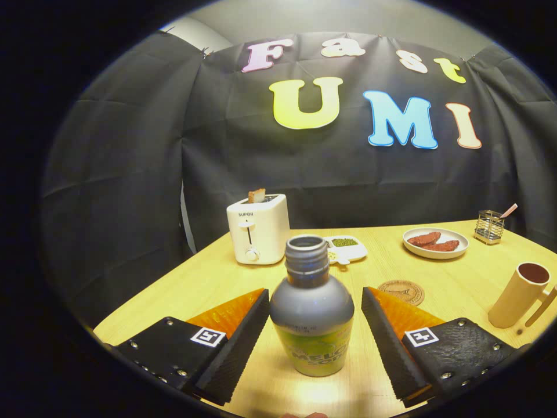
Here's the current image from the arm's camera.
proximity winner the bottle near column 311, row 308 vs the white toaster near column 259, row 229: bottle
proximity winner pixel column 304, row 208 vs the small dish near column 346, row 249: small dish near column 346, row 249
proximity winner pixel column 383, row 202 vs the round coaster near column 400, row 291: round coaster near column 400, row 291
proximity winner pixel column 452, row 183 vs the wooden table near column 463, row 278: wooden table near column 463, row 278
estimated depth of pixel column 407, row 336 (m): 0.05
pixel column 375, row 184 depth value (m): 0.65
